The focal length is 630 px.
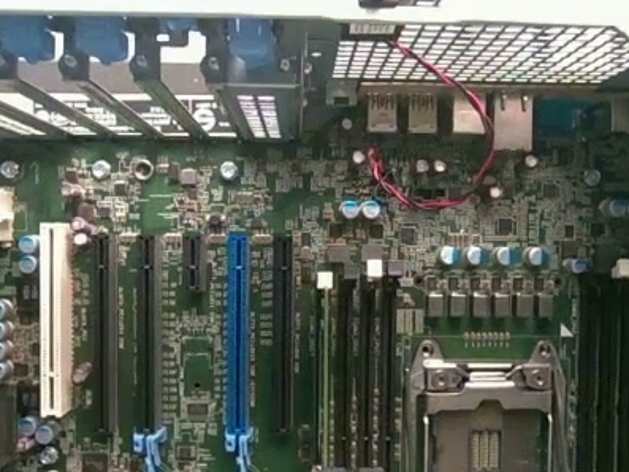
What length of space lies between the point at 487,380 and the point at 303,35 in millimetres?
185

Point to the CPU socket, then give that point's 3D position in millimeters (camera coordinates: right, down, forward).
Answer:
(484, 445), at (81, 100, 293)

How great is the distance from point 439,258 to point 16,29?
0.197m

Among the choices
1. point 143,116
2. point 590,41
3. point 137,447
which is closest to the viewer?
point 590,41

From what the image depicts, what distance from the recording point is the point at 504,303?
0.291m

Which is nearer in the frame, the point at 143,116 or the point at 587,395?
the point at 143,116

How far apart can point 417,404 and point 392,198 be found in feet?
0.322

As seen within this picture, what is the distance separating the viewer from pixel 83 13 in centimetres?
14.2

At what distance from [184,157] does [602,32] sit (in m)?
0.182

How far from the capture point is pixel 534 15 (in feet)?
0.472

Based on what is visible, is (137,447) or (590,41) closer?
(590,41)

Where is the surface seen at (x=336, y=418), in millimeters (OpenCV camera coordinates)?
(10, 87, 292)

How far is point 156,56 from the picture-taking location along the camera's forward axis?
0.183m

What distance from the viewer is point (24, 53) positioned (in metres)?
0.174

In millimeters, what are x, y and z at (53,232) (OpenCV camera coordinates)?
(-116, -2, 278)

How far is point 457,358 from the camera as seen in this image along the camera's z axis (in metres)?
0.296

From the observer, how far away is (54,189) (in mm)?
291

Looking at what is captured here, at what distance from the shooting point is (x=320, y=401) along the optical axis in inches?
11.45
